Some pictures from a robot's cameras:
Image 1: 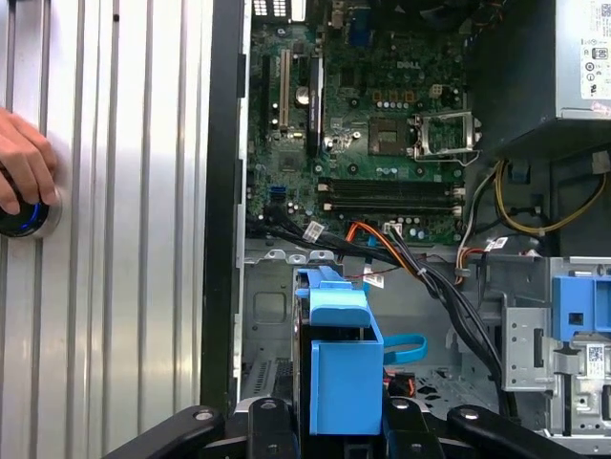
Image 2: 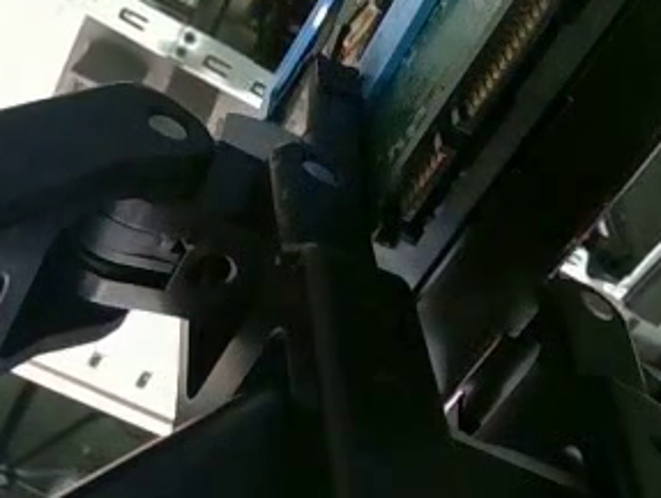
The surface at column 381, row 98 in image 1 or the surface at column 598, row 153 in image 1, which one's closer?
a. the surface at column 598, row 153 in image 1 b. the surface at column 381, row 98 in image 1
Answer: a. the surface at column 598, row 153 in image 1
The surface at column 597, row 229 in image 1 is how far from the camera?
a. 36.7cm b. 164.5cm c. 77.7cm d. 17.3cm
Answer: a. 36.7cm
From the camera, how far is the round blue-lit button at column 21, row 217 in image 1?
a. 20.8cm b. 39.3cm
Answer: b. 39.3cm
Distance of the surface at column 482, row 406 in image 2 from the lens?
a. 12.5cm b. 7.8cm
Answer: a. 12.5cm
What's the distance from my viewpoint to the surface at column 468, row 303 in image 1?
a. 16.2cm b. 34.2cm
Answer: b. 34.2cm
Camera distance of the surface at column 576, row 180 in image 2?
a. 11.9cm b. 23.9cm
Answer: a. 11.9cm
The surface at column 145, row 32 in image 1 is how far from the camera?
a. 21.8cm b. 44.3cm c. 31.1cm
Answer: b. 44.3cm
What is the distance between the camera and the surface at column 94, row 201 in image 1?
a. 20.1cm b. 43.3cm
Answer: b. 43.3cm
